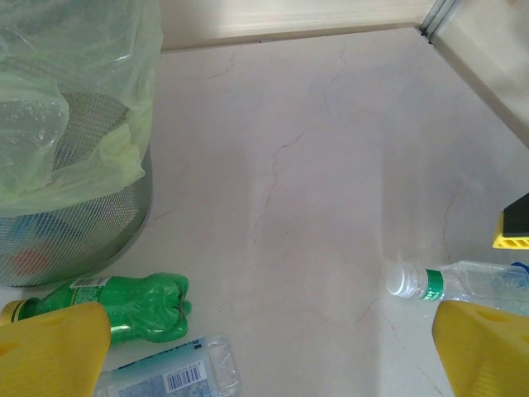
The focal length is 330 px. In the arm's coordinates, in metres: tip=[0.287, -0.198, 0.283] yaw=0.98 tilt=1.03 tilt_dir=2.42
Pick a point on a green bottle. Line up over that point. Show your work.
Green bottle: at (132, 306)
Where the gripper would land: (216, 374)
Gap right in the picture ≈ -0.074 m
Gap up in the picture ≈ 0.050 m
Picture right, in the arm's axes = (cos(yaw), sin(yaw)) = (cos(0.98), sin(0.98)) = (0.557, 0.830)
Picture up, in the arm's axes = (-sin(yaw), cos(yaw)) = (-0.830, 0.557)
Move = gap right × picture right + gap up × picture up = -0.074 × (0.557, 0.830) + 0.050 × (-0.830, 0.557) = (-0.083, -0.034) m
Goal = tip + move = (0.287, -0.198) + (-0.083, -0.034) = (0.204, -0.232) m
Distance to move = √((-0.083)² + (-0.034)²) = 0.090 m
Lined up before moving (within 0.02 m)? 0.090 ≥ 0.02, so no
